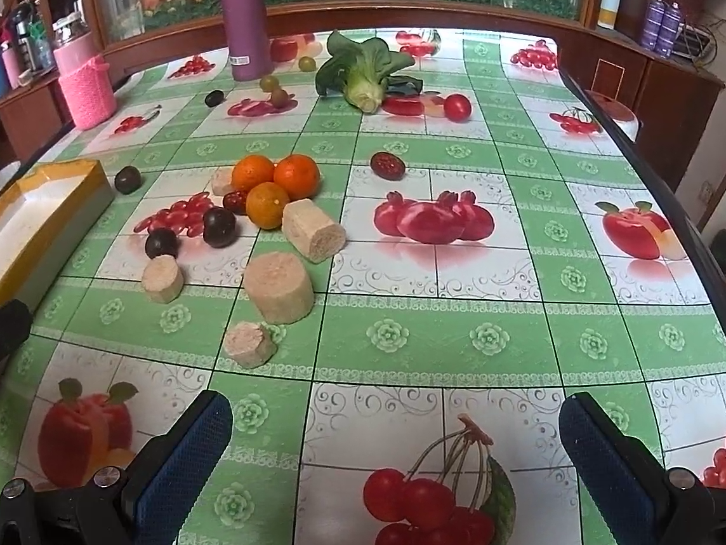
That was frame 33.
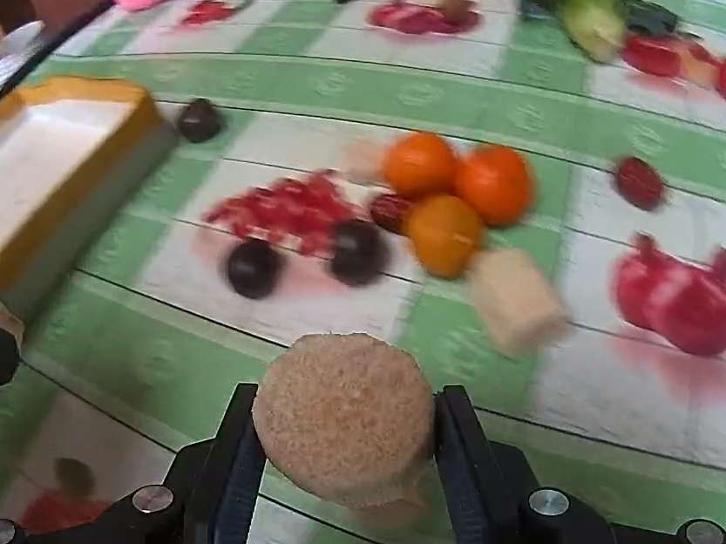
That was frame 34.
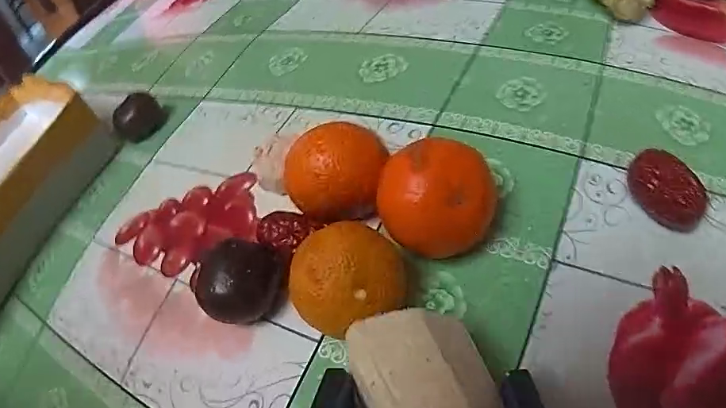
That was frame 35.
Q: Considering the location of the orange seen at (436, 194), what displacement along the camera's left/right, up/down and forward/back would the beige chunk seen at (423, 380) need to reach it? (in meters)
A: 0.004 metres to the right, 0.044 metres up and 0.026 metres forward.
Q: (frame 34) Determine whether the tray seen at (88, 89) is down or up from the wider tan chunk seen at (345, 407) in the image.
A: Up.
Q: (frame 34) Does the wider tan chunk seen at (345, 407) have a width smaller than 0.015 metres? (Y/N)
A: N.
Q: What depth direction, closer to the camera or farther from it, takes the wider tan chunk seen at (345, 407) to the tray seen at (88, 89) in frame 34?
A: Farther.
